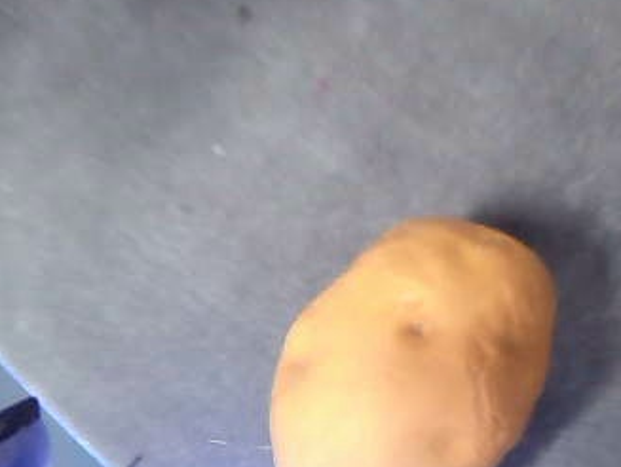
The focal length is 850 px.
- Does the surface at (158, 86) lie farther from the camera than the surface at (323, 304)?
A. Yes
B. No
- A
- Estimate depth: the potato at (413, 384).
A. 4.3 inches
B. 7.7 inches
C. 2.4 inches
- B
- Which is closer to where the photo was taken from, the surface at (498, 226) or the surface at (397, 259)?
A. the surface at (397, 259)
B. the surface at (498, 226)
- A
- For the log: distance between the potato at (413, 384) and the surface at (397, 259)?
A. 0.7 inches
B. 2.2 inches
C. 1.3 inches
- C
- What's the depth to the surface at (481, 111)?
A. 5.3 inches
B. 39.0 inches
C. 20.0 inches
D. 10.2 inches
- D
- What's the spatial distance between the surface at (568, 306) and the surface at (481, 111)?
A. 2.6 inches
B. 8.5 inches
C. 4.7 inches
- A
